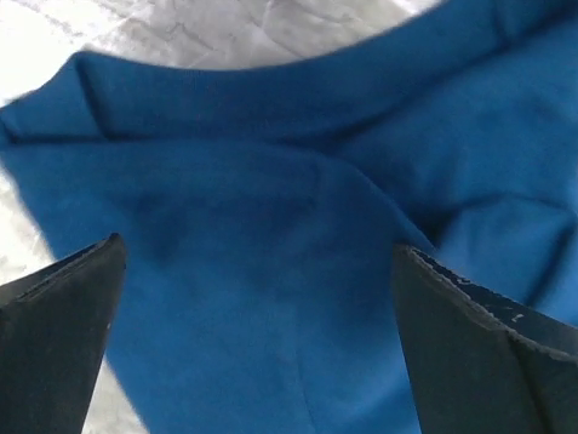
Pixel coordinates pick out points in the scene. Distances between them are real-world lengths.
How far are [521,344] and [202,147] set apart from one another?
113mm

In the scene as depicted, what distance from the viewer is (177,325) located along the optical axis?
189mm

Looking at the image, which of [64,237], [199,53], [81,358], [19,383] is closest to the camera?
[19,383]

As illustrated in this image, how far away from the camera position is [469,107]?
160mm

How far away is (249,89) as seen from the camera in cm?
15.1

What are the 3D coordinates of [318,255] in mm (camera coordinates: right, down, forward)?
(11, 14, 180)

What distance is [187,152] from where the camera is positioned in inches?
6.18

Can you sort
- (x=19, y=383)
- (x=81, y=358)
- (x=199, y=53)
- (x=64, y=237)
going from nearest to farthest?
1. (x=19, y=383)
2. (x=81, y=358)
3. (x=199, y=53)
4. (x=64, y=237)

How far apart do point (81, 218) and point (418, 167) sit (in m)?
0.12

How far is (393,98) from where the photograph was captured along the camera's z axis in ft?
0.52

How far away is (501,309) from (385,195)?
7.9cm

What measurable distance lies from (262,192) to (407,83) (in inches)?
2.42

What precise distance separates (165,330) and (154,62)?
0.10m

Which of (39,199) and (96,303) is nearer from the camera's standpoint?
(96,303)

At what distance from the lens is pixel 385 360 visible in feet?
0.64

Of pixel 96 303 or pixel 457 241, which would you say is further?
pixel 457 241

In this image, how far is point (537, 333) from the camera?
0.08m

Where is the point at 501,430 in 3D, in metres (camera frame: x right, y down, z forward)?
(0.035, 0.035, 0.079)

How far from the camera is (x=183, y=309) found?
0.610ft

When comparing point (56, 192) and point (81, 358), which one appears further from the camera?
point (56, 192)

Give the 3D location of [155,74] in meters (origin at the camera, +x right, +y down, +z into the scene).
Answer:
(-0.042, -0.045, 0.146)

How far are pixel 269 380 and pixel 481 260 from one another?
100mm

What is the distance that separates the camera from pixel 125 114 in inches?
5.91
